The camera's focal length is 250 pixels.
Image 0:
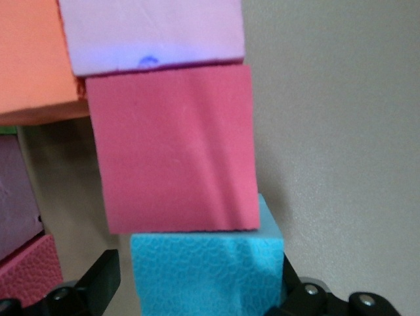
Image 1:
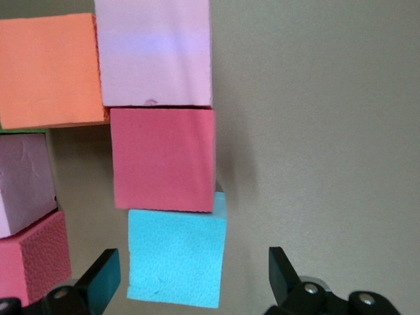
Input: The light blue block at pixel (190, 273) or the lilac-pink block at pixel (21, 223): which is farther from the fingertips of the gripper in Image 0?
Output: the lilac-pink block
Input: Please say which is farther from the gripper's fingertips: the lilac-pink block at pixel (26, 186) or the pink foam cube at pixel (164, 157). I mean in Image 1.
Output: the lilac-pink block
